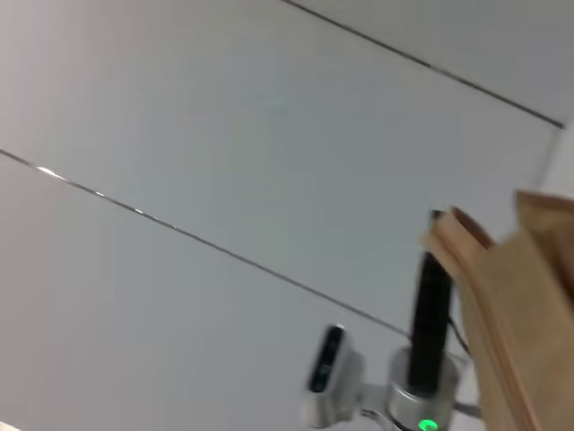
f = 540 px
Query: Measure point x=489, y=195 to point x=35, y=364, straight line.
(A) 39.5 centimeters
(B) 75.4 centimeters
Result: B
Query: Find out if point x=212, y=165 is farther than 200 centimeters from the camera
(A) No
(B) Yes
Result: A
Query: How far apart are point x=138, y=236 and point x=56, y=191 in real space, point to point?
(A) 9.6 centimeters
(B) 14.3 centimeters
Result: B
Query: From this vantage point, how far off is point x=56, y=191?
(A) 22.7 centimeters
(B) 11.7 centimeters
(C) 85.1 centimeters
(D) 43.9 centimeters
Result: C
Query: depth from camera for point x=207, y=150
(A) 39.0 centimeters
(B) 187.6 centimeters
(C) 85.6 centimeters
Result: C
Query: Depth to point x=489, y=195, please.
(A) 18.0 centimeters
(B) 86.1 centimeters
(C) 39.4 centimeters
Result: B
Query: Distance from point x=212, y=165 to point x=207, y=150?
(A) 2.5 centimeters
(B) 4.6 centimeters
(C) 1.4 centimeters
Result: A
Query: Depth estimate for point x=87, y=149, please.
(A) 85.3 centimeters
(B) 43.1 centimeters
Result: A
